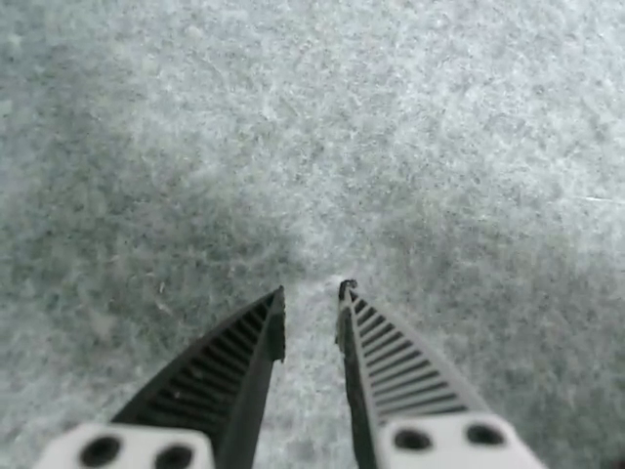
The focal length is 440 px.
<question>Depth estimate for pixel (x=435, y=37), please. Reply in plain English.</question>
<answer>The estimated depth of pixel (x=435, y=37) from the camera is 20.0 cm.</answer>
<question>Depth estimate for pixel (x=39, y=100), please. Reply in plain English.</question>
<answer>The estimated depth of pixel (x=39, y=100) from the camera is 15.1 cm.</answer>
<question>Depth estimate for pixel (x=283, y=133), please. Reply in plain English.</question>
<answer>The estimated depth of pixel (x=283, y=133) from the camera is 16.8 cm.</answer>
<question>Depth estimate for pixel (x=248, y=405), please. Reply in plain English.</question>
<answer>The estimated depth of pixel (x=248, y=405) from the camera is 9.3 cm.</answer>
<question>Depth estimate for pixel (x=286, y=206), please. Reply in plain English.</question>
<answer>The estimated depth of pixel (x=286, y=206) from the camera is 15.9 cm.</answer>
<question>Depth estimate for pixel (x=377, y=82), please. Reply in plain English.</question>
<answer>The estimated depth of pixel (x=377, y=82) from the camera is 18.5 cm.</answer>
